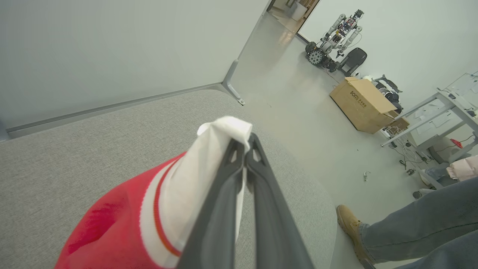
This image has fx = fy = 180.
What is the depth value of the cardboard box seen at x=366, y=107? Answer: About 1.9 meters
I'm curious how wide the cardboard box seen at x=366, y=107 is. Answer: About 0.5 meters
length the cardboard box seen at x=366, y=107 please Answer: About 0.7 meters
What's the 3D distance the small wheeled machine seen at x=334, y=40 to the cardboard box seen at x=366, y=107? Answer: About 1.6 meters
